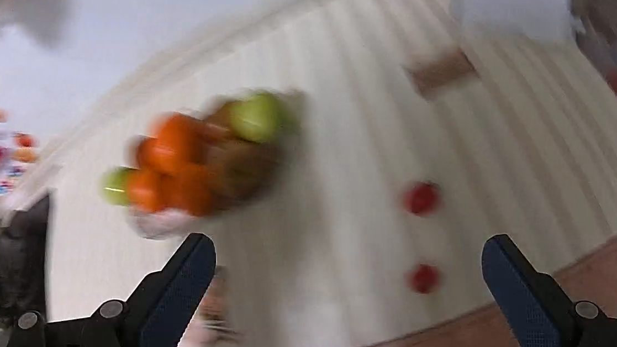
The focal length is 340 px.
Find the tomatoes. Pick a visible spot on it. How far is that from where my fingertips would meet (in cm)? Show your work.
Where the fingertips would meet: at (350, 235), depth ~ 12.9 cm
Tomatoes: at (422, 198), depth ~ 30.9 cm
Forward = object depth - fingertip depth = 30.9 - 12.9 = 18.0 cm
Right of the fingertips ~ 6.8 cm
Down from the fingertips ~ 1.7 cm
Distance = sqrt(forward**2 + right**2 + down**2) = sqrt(18.0**2 + 6.8**2 + 1.7**2) = 19.3 cm
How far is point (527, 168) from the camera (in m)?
0.30
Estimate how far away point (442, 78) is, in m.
0.38
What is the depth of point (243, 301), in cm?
32.9
